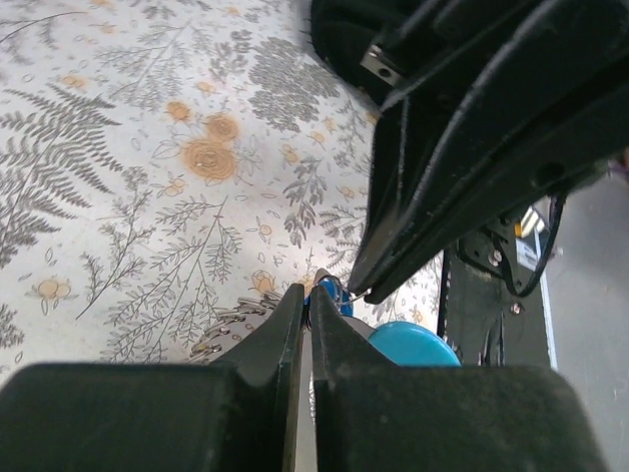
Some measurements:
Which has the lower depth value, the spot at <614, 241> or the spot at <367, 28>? The spot at <367, 28> is closer to the camera.
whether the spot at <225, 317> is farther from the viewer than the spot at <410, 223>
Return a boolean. true
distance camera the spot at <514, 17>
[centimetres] The camera is 10.3 centimeters from the spot at <514, 17>.
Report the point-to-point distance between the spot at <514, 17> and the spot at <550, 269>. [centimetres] Estimated: 40.9 centimeters.
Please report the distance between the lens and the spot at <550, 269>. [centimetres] I'd say 43.7 centimeters.
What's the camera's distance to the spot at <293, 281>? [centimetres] Depth: 29.7 centimeters.
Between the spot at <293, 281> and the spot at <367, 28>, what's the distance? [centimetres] About 31.0 centimeters apart.
